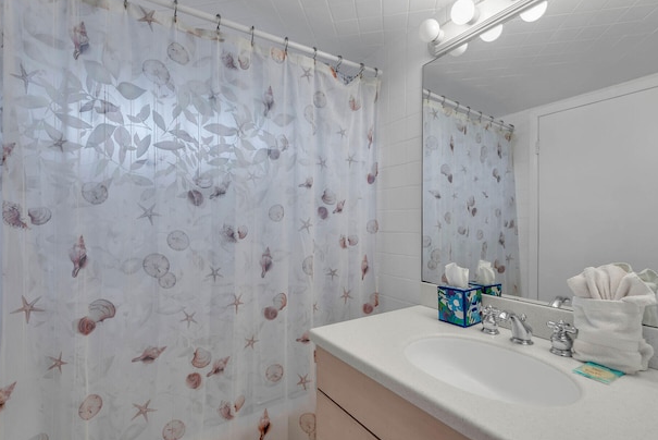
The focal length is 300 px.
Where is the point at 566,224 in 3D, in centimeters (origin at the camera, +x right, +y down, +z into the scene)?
(77, 2, 97)

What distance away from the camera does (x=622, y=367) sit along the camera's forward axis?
736mm

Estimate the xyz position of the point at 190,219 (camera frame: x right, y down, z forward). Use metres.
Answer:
(-0.55, 0.00, 1.21)

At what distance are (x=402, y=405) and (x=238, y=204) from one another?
0.96 m

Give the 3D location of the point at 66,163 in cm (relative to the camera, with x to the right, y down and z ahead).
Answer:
(-88, -19, 102)

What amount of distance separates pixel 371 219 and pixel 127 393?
51.7 inches

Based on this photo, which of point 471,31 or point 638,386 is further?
point 471,31

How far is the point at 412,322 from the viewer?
117 centimetres

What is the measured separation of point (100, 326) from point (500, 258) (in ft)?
4.92

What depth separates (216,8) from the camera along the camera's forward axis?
55.3 inches

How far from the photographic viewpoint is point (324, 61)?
1730 millimetres

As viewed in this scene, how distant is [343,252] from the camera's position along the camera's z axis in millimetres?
1599

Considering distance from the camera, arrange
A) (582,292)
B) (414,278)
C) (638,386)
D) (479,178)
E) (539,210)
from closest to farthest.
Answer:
(638,386) → (582,292) → (539,210) → (479,178) → (414,278)

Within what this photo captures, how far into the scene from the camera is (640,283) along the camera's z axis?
750 millimetres

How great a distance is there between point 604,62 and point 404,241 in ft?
3.26

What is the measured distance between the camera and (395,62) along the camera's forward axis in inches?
64.0

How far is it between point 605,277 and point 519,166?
17.9 inches

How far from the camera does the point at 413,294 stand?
59.0 inches

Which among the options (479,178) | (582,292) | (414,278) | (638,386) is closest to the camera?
(638,386)

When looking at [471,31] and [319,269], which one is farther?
[319,269]

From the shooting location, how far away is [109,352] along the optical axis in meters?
1.08

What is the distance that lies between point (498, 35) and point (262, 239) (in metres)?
1.27

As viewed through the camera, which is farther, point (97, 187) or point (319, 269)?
point (319, 269)
